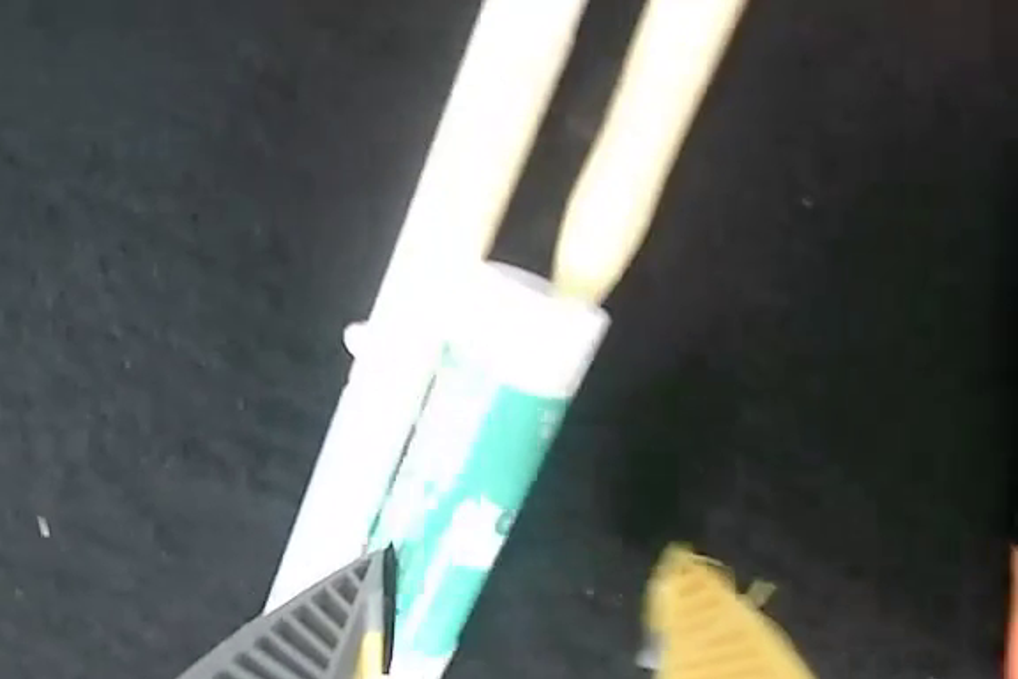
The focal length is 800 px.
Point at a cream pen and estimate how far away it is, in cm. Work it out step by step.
Position in the image: (638, 144)
Edges: (603, 125), (676, 157)
Apparent span = √((676 − 603)² + (157 − 125)²) = 80 px
Physical span ≈ 1.1 cm
Distance from the camera = focal length × physical span ÷ apparent span = 800 × 1.1 ÷ 80 = 11.0 cm
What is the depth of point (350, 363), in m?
0.128
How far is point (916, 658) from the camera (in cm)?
13.7
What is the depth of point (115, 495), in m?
0.140
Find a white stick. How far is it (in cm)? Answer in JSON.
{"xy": [439, 236], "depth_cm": 12.0}
